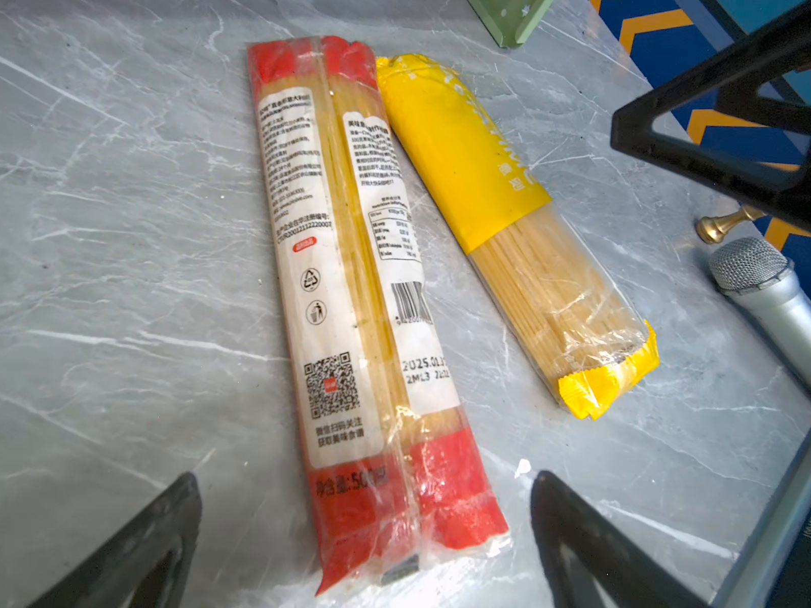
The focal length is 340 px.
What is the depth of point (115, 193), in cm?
17.7
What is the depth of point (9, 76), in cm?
17.9
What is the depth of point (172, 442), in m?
0.148
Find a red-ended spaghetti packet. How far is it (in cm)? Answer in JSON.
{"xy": [351, 391], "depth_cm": 15.0}
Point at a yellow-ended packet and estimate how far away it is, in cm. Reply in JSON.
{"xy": [587, 340], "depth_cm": 20.5}
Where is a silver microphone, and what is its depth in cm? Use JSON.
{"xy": [752, 271], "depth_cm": 29.9}
